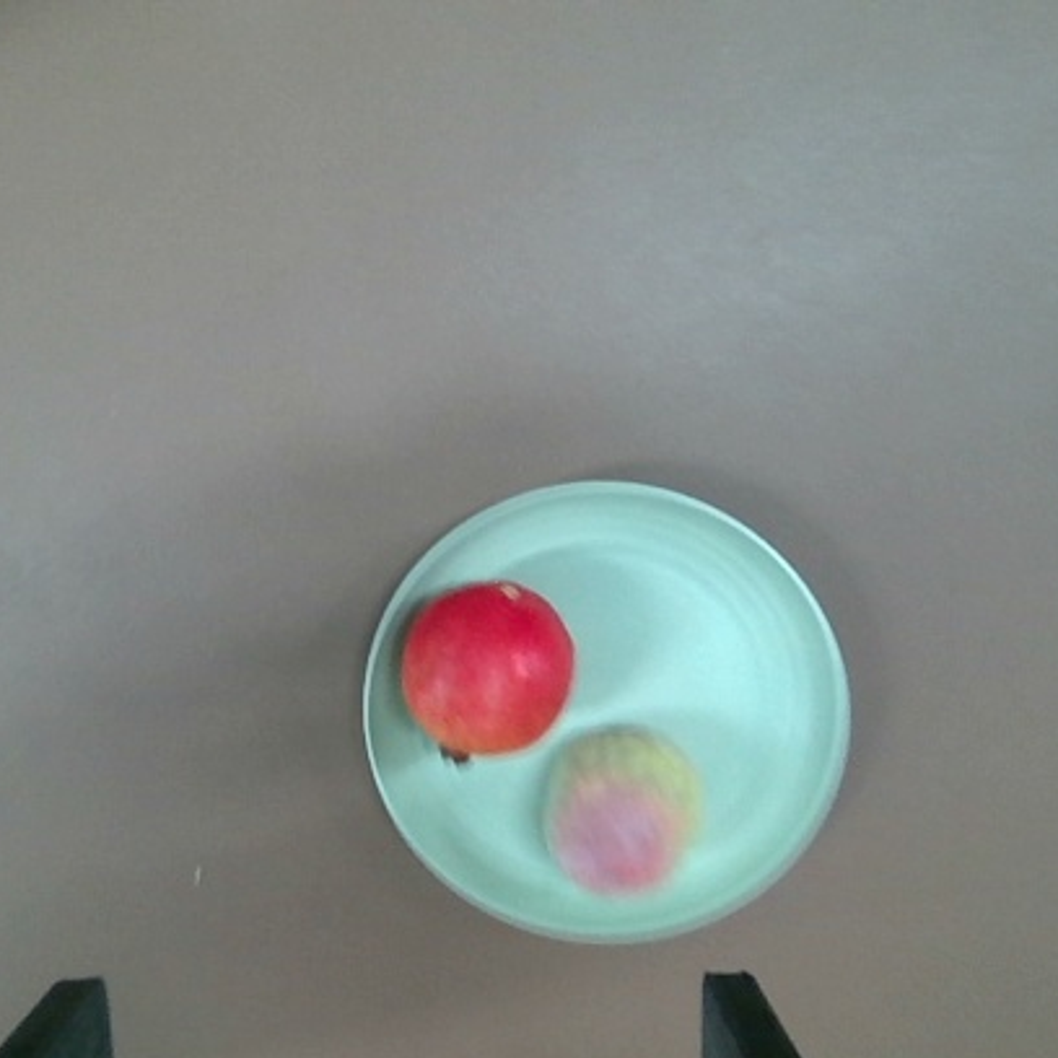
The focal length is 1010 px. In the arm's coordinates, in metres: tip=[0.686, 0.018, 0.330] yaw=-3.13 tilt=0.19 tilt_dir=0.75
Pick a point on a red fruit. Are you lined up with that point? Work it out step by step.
Red fruit: pixel (486, 649)
Spot straight below the gripper: (530, 610)
Error right in the image ≈ -0.018 m
Error up in the image ≈ -0.015 m
Image right, in the arm's axes = (cos(yaw), sin(yaw)) = (cos(-3.13), sin(-3.13)) = (-1.000, -0.012)
Image up, in the arm's axes = (-sin(yaw), cos(yaw)) = (0.012, -1.000)
Move = error right × image right + error up × image up = -0.018 × (-1.000, -0.012) + (-0.015) × (0.012, -1.000) = (0.018, 0.015) m
Goal = tip + move = (0.686, 0.018) + (0.018, 0.015) = (0.704, 0.033) m
Length of the move = √(0.018² + 0.015²) = 0.023 m
Lined up (within 0.02 m)? 0.023 ≥ 0.02, so no
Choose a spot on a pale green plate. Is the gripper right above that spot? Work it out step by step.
Pale green plate: pixel (706, 646)
Spot straight below the gripper: (530, 610)
Error right in the image ≈ 0.081 m
Error up in the image ≈ -0.029 m
Image right, in the arm's axes = (cos(yaw), sin(yaw)) = (cos(-3.13), sin(-3.13)) = (-1.000, -0.012)
Image up, in the arm's axes = (-sin(yaw), cos(yaw)) = (0.012, -1.000)
Move = error right × image right + error up × image up = 0.081 × (-1.000, -0.012) + (-0.029) × (0.012, -1.000) = (-0.081, 0.028) m
Goal = tip + move = (0.686, 0.018) + (-0.081, 0.028) = (0.605, 0.046) m
Length of the move = √((-0.081)² + 0.028²) = 0.086 m
Lined up (within 0.02 m)? 0.086 ≥ 0.02, so no
